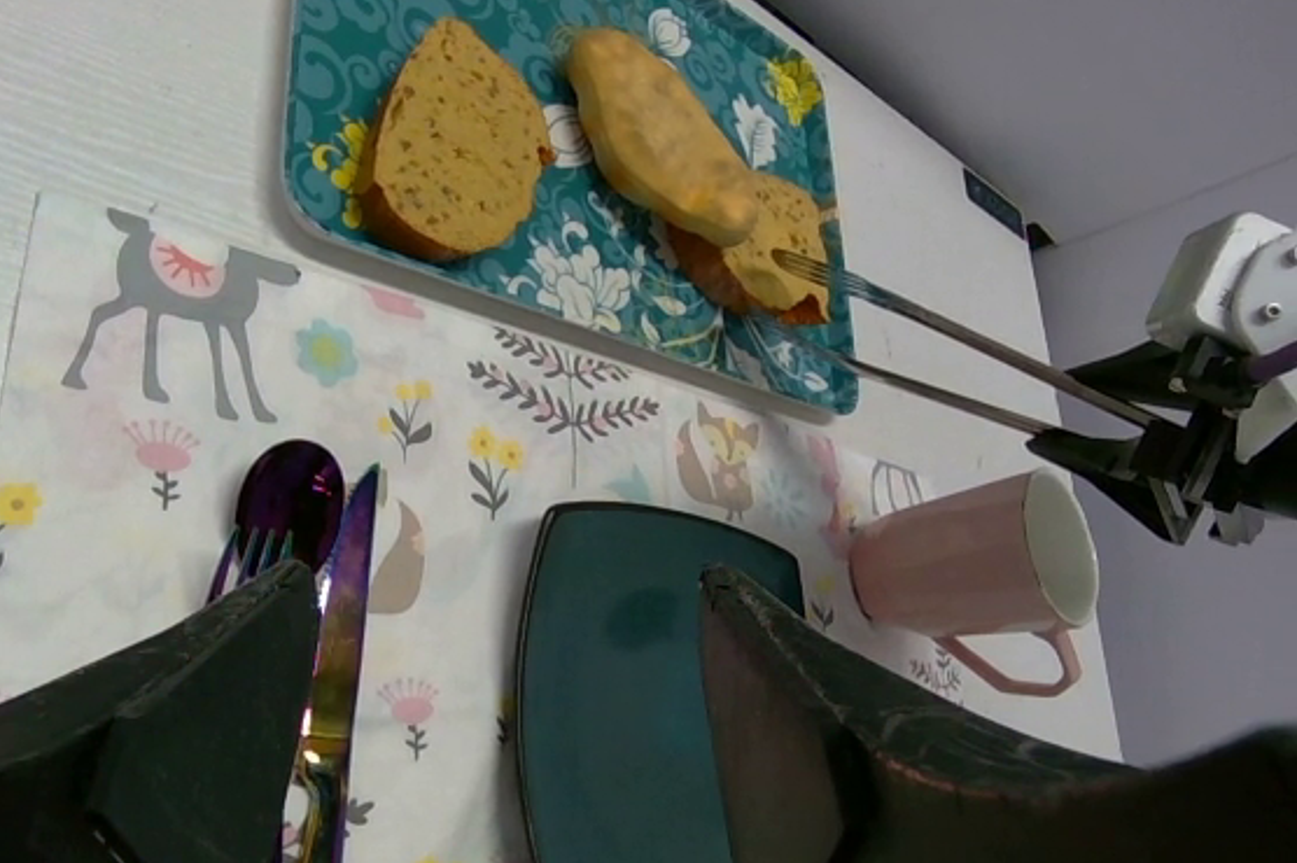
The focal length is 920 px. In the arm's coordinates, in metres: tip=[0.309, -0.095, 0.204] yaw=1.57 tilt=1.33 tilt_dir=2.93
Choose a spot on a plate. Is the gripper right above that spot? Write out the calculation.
Plate: pixel (626, 822)
Spot straight below the gripper: (139, 702)
Gap right in the image ≈ 0.195 m
Gap up in the image ≈ -0.033 m
Image right, in the arm's axes = (cos(yaw), sin(yaw)) = (cos(1.57), sin(1.57)) = (0.001, 1.000)
Image up, in the arm's axes = (-sin(yaw), cos(yaw)) = (-1.000, 0.001)
Move = gap right * image right + gap up * image up = 0.195 * (0.001, 1.000) + (-0.033) * (-1.000, 0.001) = (0.033, 0.195) m
Target = tip + move = (0.309, -0.095) + (0.033, 0.195) = (0.342, 0.100) m
Distance to move = sqrt(0.033^2 + 0.195^2) = 0.198 m
Lined up (within 0.02 m)? 0.198 >= 0.02, so no
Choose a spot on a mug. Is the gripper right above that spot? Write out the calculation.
Mug: pixel (992, 556)
Spot straight below the gripper: (139, 702)
Gap right in the image ≈ 0.373 m
Gap up in the image ≈ 0.095 m
Image right, in the arm's axes = (cos(yaw), sin(yaw)) = (cos(1.57), sin(1.57)) = (0.001, 1.000)
Image up, in the arm's axes = (-sin(yaw), cos(yaw)) = (-1.000, 0.001)
Move = gap right * image right + gap up * image up = 0.373 * (0.001, 1.000) + 0.095 * (-1.000, 0.001) = (-0.095, 0.373) m
Target = tip + move = (0.309, -0.095) + (-0.095, 0.373) = (0.214, 0.278) m
Distance to move = sqrt((-0.095)^2 + 0.373^2) = 0.385 m
Lined up (within 0.02 m)? 0.385 >= 0.02, so no
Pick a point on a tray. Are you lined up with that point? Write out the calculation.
Tray: pixel (589, 262)
Spot straight below the gripper: (139, 702)
Gap right in the image ≈ 0.177 m
Gap up in the image ≈ 0.231 m
Image right, in the arm's axes = (cos(yaw), sin(yaw)) = (cos(1.57), sin(1.57)) = (0.001, 1.000)
Image up, in the arm's axes = (-sin(yaw), cos(yaw)) = (-1.000, 0.001)
Move = gap right * image right + gap up * image up = 0.177 * (0.001, 1.000) + 0.231 * (-1.000, 0.001) = (-0.231, 0.177) m
Target = tip + move = (0.309, -0.095) + (-0.231, 0.177) = (0.078, 0.082) m
Distance to move = sqrt((-0.231)^2 + 0.177^2) = 0.291 m
Lined up (within 0.02 m)? 0.291 >= 0.02, so no
